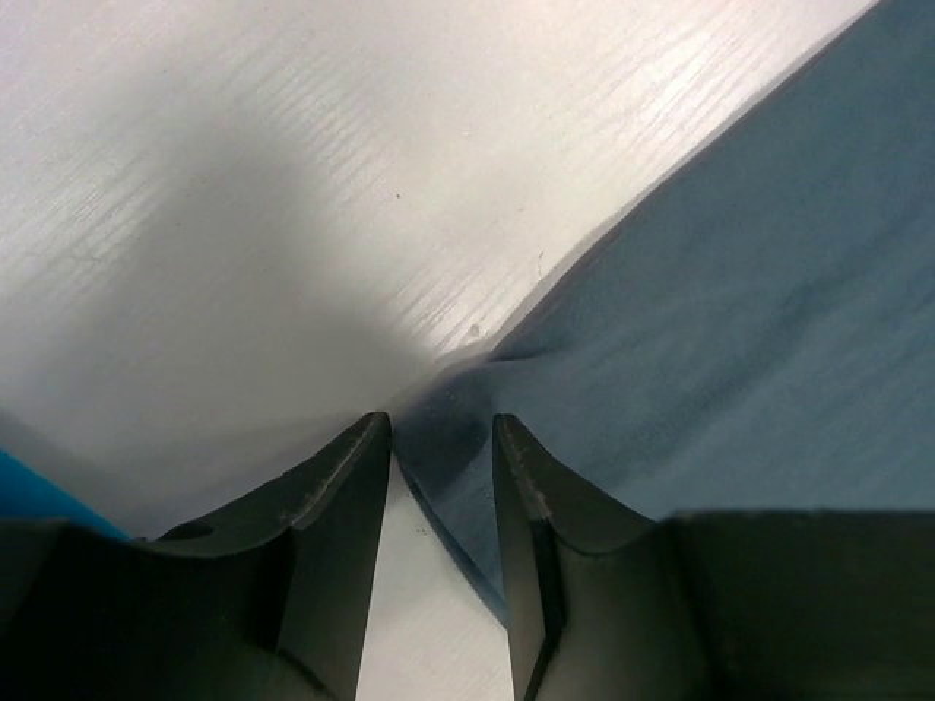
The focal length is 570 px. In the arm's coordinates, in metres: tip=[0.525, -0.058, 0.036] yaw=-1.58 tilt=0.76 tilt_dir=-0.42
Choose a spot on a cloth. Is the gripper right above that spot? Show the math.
Cloth: at (735, 354)
Going straight down, the gripper lands at: (435, 420)
Offset right in the image ≈ 0.098 m
Offset up in the image ≈ 0.013 m
Image right, in the arm's axes = (cos(yaw), sin(yaw)) = (cos(-1.58), sin(-1.58)) = (-0.009, -1.000)
Image up, in the arm's axes = (-sin(yaw), cos(yaw)) = (1.000, -0.009)
Move = offset right × image right + offset up × image up = 0.098 × (-0.009, -1.000) + 0.013 × (1.000, -0.009) = (0.012, -0.098) m
New position = tip + move = (0.525, -0.058) + (0.012, -0.098) = (0.537, -0.156) m
Length of the move = √(0.012² + (-0.098)²) = 0.099 m
Lined up (within 0.02 m)? 0.099 ≥ 0.02, so no
